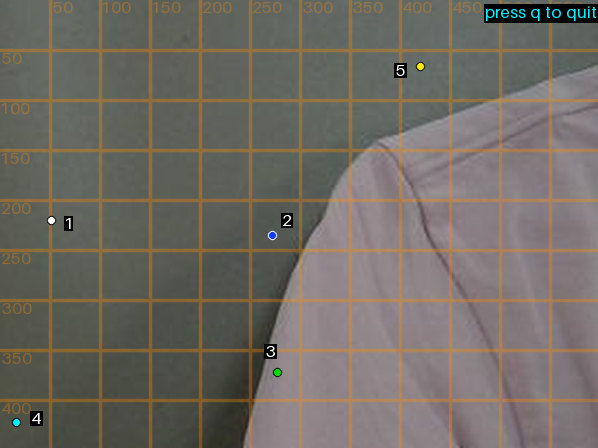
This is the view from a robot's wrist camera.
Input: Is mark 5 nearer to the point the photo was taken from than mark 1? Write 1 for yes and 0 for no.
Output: 0
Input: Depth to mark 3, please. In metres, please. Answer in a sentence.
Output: From where the picture was taken, mark 3 is about 0.271 m away.
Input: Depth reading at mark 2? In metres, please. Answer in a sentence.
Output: In this image, the depth of mark 2 is roughly 0.321 m.
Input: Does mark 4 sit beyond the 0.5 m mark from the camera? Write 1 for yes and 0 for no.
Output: 0
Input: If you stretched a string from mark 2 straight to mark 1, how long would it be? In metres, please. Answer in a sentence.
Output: Measured point to point, mark 2 and mark 1 are 0.070 m apart.
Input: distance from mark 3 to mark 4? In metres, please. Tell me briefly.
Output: Straight-line distance, mark 3 to mark 4: 0.075 m.
